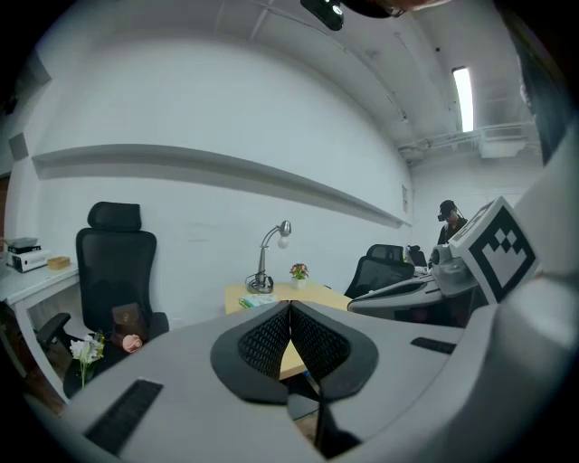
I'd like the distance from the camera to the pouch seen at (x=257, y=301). 45.5 centimetres
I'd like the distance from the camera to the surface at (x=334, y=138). 120.9 centimetres
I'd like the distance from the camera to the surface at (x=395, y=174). 213.1 centimetres
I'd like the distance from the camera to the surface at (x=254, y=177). 97.5 centimetres
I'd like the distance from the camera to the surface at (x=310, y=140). 104.8 centimetres
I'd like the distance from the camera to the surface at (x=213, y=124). 66.4 centimetres
